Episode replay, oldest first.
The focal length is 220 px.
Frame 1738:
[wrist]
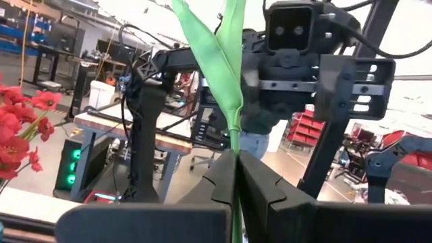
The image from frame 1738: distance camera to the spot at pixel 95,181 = 1.75 m
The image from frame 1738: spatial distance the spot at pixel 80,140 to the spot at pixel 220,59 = 2.09 m
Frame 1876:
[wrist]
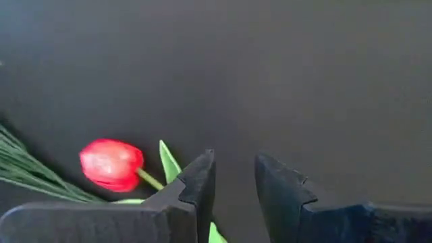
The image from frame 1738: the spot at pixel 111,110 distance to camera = 1.70 m
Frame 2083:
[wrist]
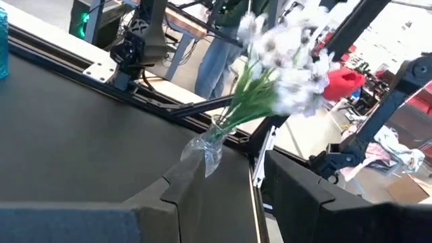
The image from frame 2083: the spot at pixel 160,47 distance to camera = 0.45 m
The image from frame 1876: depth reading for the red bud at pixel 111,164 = 0.15 m
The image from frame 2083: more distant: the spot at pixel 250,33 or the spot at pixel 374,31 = the spot at pixel 374,31
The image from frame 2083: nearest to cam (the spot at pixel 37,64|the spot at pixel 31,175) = the spot at pixel 31,175
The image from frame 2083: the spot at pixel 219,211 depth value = 0.40 m
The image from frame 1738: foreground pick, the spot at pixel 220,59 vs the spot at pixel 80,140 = the spot at pixel 220,59
